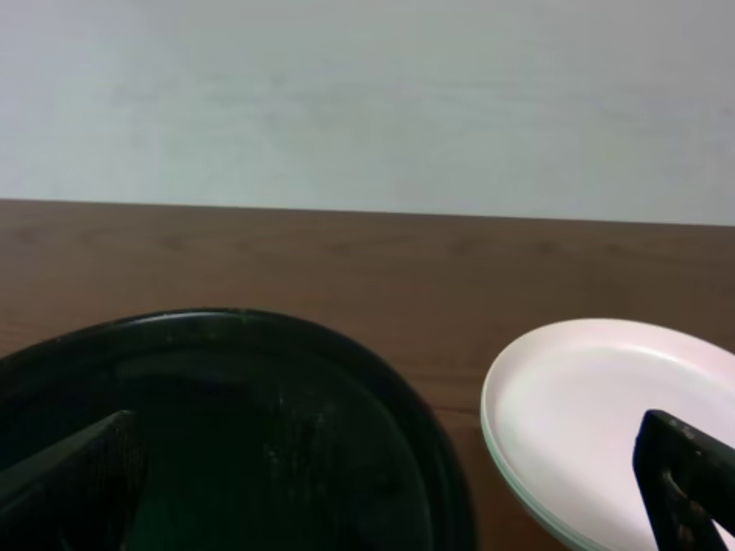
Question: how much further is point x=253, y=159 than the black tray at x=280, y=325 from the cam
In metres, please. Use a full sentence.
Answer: Relative to the camera, point x=253, y=159 is deeper than the black tray at x=280, y=325 by 0.233 metres.

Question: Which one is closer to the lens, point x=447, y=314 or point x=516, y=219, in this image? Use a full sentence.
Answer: In this photo, of point x=447, y=314 and point x=516, y=219, the one closer to the camera is point x=447, y=314.

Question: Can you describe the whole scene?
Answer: A large, dark, glossy round dish sits at the left and a pale pinkish-white plate sits at the right, both on a brown wood-grain surface. Black gripper fingers reach in from the lower left and lower right. A plain, light grey wall-like surface fills the background.

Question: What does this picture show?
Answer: It shows a dark round dish and a pale pinkish-white plate on a brown wooden surface, with black gripper fingers at the edges.

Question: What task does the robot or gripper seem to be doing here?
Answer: It seems to be handling or reaching for dishes on a table.

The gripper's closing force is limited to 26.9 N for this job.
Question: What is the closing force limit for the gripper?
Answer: The closing force limit is 26.9 N.

